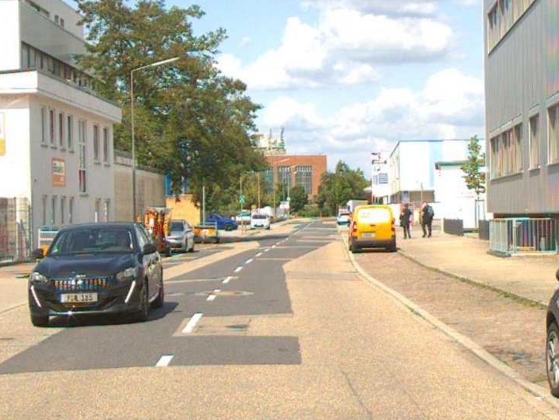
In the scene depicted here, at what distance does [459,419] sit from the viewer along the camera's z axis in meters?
9.42

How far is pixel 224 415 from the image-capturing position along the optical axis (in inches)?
374

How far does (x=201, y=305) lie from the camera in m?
21.4

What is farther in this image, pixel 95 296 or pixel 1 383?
pixel 95 296

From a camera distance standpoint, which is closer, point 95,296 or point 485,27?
point 95,296

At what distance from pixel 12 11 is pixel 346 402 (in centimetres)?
5698

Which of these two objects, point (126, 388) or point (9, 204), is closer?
point (126, 388)

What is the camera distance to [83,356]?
1387cm

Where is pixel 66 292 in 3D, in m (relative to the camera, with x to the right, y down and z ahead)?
(-3.16, 1.16, 18.44)

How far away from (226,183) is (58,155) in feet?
88.4

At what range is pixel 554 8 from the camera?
111 ft

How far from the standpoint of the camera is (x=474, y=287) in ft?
84.7

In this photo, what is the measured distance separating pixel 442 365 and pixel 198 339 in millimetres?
3348

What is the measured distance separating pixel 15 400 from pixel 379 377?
3453mm

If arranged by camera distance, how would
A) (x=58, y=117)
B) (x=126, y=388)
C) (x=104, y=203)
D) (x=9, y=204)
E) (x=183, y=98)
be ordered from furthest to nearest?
1. (x=183, y=98)
2. (x=104, y=203)
3. (x=58, y=117)
4. (x=9, y=204)
5. (x=126, y=388)

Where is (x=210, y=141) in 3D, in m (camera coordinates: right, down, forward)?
(-4.04, -3.78, 72.50)

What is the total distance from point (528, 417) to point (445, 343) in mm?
5848

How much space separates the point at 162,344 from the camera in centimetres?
1495

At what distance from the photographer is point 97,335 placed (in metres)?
16.6

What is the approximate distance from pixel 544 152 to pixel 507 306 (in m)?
16.2

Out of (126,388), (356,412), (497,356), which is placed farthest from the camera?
(497,356)

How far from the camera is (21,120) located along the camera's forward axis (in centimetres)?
4300

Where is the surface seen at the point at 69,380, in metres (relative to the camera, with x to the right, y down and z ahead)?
(-2.01, 1.55, 11.87)
